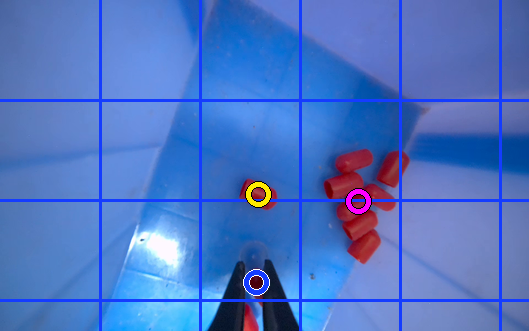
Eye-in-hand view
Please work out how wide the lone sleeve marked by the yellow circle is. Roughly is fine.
0.01 meters
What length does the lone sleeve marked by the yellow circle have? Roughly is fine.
0.02 meters
